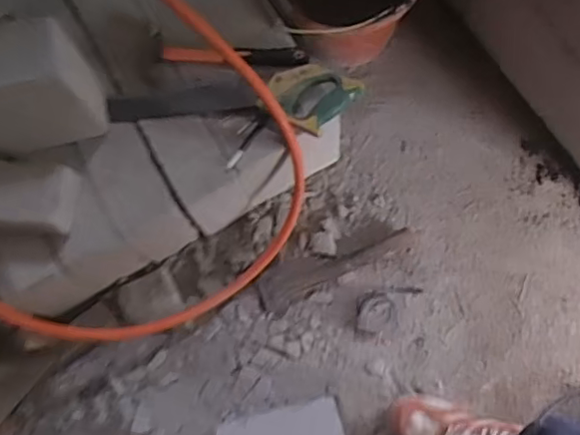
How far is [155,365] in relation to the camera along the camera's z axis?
1067 millimetres

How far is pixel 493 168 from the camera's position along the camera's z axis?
1138mm

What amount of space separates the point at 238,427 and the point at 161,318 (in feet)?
0.796

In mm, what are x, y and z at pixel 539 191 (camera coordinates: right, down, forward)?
(488, -52, 1121)

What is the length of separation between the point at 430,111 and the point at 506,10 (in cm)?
23.2

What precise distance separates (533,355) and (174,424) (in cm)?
66.0

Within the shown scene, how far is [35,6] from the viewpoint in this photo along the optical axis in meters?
1.114

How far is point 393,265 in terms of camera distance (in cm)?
108.5

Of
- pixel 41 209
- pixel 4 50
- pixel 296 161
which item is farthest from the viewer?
pixel 296 161

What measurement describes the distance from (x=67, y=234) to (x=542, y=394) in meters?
0.856

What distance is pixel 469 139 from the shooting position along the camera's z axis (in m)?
1.155

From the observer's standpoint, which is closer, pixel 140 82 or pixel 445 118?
pixel 140 82

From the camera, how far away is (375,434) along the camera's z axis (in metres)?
1.002

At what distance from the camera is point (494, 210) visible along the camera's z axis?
1.122 metres

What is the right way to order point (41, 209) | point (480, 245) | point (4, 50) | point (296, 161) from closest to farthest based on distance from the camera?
point (4, 50), point (41, 209), point (296, 161), point (480, 245)

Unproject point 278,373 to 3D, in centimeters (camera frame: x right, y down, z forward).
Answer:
(-2.1, 27.9, 103.9)

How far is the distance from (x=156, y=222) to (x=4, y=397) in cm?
42.0

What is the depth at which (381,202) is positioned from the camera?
113.0 cm

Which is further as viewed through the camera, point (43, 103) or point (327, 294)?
point (327, 294)

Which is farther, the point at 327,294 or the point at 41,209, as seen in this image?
the point at 327,294

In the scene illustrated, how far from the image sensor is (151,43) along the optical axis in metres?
1.017

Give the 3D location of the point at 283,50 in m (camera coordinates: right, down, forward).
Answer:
(-0.012, -0.286, 0.992)

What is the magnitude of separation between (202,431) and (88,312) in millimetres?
293
